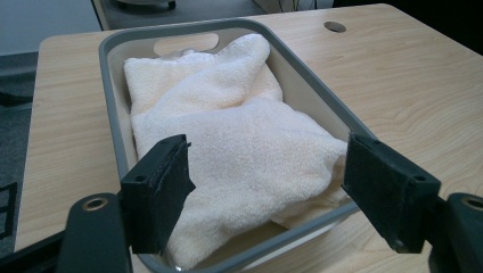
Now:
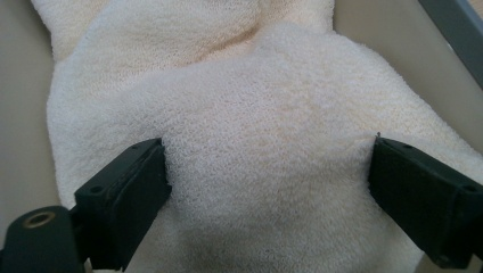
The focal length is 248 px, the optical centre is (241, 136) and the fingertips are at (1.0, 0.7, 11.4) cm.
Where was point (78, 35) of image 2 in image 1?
[149, 102]
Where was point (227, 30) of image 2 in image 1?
[228, 99]
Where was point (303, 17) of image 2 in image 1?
[267, 97]
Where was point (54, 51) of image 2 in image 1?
[131, 111]
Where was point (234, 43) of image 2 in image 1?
[232, 107]
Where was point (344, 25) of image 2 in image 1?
[288, 102]
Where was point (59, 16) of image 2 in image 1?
[142, 93]
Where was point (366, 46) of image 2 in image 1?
[299, 110]
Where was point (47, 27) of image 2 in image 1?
[131, 100]
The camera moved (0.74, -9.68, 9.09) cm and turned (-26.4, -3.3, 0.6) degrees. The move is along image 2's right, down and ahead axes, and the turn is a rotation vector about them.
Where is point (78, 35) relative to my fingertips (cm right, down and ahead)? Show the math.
In image 1: (149, 102)
Lens distortion: small
Without the rotation = (149, 102) rotated by (26.4, 3.3, -0.6) degrees = (148, -29)
Disparity in x = 148 - 78 = 70 px
Pixels from centre = 148 - 241 = -93 px
Depth = (focal length * move right - pixels from centre * move ahead) / disparity = (248 * 0.74 - (-93) * 9.09) / 70 = (183.52 - (-845.37)) / 70 = 1028.89 / 70 = 14.7 cm
Right of the camera ~ -9.8 cm
Down from the camera ~ -6.1 cm
Offset = (right, down, depth) - fingertips = (-9.8, -6.1, 14.7) - (1.0, 0.7, 11.4) = (-10.8, -6.8, 3.3) cm
Between the fingers? no
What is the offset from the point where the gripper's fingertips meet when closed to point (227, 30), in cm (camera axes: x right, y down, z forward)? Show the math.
In image 1: (228, 99)
Lens distortion: small
Without the rotation = (228, 99) rotated by (26.4, 3.3, -0.6) degrees = (240, -37)
Disparity in y = -37 - 30 = -67 px
Pixels from centre = -37 - 136 = -173 px
Depth = (focal length * move down - pixels from centre * move ahead) / disparity = (248 * (-9.68) - (-173) * 9.09) / (-67) = (-2400.64 - (-1572.57)) / (-67) = -828.07 / (-67) = 12.4 cm
Right of the camera = (x - centre x) * depth / focal length = (227 - 241) * 12.4 / 248 = -0.7 cm
Down from the camera = (y - centre y) * depth / focal length = (30 - 136) * 12.4 / 248 = -5.3 cm
Offset = (right, down, depth) - fingertips = (-0.7, -5.3, 12.4) - (1.0, 0.7, 11.4) = (-1.7, -6.0, 1.0) cm
Between the fingers? no
